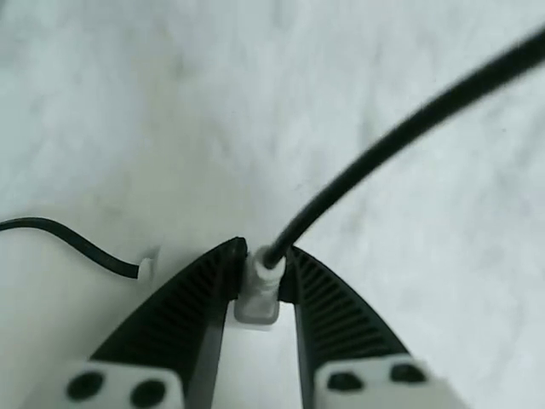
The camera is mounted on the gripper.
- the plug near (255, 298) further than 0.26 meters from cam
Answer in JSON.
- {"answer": false}
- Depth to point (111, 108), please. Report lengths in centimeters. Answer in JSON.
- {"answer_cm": 16.0}
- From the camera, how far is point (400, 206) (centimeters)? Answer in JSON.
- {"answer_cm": 14.4}
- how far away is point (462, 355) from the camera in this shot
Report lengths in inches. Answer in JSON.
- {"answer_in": 5.5}
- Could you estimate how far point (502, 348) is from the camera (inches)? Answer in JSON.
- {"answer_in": 5.5}
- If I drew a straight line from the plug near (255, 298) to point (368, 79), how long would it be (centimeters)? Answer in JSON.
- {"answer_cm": 9.0}
